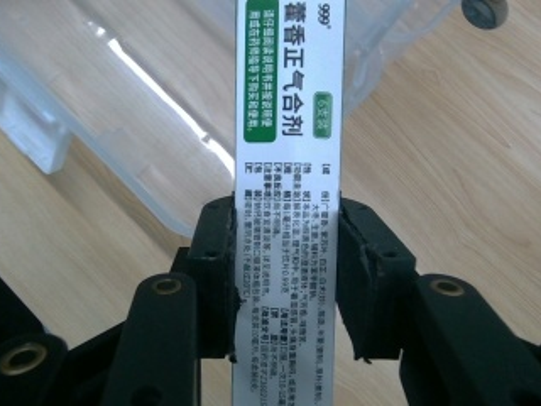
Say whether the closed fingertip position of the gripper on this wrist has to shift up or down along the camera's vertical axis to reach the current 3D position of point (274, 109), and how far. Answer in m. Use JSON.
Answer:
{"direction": "up", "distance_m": 0.031}

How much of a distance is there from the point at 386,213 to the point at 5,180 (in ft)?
1.12

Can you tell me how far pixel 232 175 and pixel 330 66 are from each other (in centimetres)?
24.2

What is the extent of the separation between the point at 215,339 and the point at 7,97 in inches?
10.93

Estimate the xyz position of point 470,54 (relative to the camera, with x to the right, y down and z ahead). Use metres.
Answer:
(0.201, -0.149, 0.378)

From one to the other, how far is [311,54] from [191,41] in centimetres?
28.9

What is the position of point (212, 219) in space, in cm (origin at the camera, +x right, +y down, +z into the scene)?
(-1.5, 0.4, 9.0)

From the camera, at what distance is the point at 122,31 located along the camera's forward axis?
0.34m

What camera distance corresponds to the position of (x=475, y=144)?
364 millimetres

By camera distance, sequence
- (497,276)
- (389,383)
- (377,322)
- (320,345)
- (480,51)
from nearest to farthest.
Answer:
(377,322), (320,345), (389,383), (497,276), (480,51)

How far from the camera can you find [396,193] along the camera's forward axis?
0.35 meters

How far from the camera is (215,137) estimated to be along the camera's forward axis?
0.34 metres

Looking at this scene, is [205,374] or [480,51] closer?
[205,374]

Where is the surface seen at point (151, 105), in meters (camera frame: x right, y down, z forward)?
(-0.110, -0.090, 0.333)

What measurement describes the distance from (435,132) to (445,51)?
0.286 ft

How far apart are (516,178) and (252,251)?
360mm

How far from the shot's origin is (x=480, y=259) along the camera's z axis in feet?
1.14

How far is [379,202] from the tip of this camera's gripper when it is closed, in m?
0.25

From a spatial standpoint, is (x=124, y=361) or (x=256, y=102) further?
(x=256, y=102)

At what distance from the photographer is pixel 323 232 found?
9.7 centimetres

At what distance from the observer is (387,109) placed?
0.36 meters

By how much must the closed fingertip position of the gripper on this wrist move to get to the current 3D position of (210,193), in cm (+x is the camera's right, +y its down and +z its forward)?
(-5.7, -1.5, 21.5)

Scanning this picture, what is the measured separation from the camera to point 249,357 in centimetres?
10.0

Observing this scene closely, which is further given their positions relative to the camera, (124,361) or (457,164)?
(457,164)

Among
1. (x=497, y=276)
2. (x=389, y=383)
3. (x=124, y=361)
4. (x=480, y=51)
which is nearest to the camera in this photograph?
(x=124, y=361)

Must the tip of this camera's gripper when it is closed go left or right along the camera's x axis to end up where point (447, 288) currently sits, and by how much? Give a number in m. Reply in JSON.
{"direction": "right", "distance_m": 0.031}

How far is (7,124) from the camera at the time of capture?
26.5 cm
